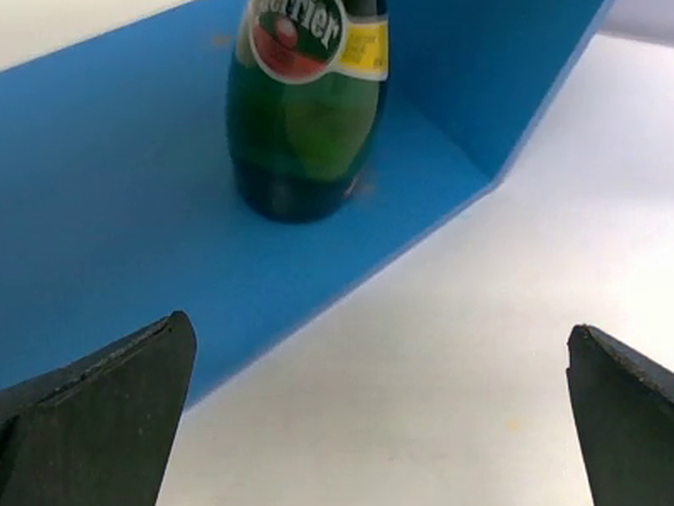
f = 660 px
[request] What's the depth to the shelf at pixel (x=39, y=237), in meters? A rough figure will do.
[reply] 0.32 m
[request] Can you tell me which is farther away, point (x=54, y=288) or the green bottle at pixel (x=308, y=86)?
[reply] point (x=54, y=288)
[request] Next: point (x=631, y=217) or point (x=204, y=268), which is closer to the camera?
[reply] point (x=204, y=268)
[request] Find the distance between point (x=442, y=384) and the camera. In meters, please. A rough figure will do.
[reply] 0.32 m
